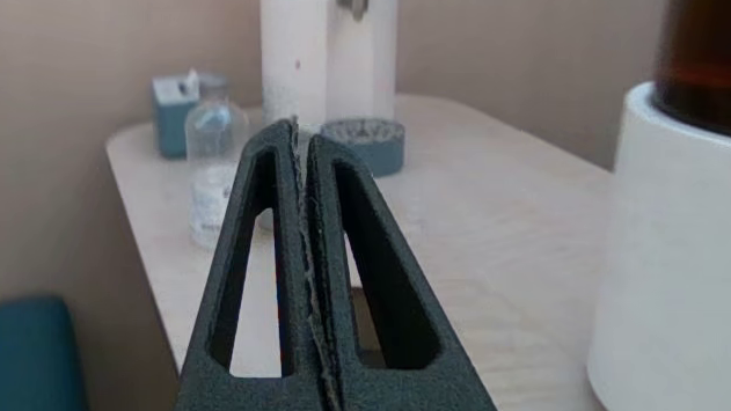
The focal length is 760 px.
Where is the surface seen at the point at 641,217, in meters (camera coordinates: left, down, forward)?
(-0.177, 0.007, 0.538)

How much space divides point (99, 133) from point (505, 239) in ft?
2.458

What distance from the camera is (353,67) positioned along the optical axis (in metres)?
1.107

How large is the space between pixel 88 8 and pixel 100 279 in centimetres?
52.0

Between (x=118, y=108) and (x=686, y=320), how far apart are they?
1017mm

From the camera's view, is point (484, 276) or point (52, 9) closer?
point (484, 276)

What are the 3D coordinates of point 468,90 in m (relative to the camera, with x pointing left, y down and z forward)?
(-0.203, -0.238, 1.606)

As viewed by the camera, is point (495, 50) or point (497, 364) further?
point (495, 50)

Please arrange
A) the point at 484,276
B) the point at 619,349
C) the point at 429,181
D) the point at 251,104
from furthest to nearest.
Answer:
the point at 251,104 > the point at 429,181 > the point at 484,276 > the point at 619,349

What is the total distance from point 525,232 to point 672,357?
397 millimetres

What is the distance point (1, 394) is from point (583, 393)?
0.823 metres

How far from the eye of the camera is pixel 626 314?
0.566 metres

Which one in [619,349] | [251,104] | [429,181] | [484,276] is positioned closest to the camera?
[619,349]

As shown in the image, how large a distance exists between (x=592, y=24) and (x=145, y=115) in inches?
38.17

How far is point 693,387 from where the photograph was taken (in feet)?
1.745

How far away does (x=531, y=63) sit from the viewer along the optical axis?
165.1cm

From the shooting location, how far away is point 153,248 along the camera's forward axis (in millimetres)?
850

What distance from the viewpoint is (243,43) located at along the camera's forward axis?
1341mm

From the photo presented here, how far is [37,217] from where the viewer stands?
4.232 ft

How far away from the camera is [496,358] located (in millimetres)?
682

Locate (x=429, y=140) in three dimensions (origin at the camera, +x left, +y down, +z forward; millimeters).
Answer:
(-95, -105, 1237)

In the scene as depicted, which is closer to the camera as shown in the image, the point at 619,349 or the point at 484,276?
the point at 619,349

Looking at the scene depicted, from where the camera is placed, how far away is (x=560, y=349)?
70.5 centimetres
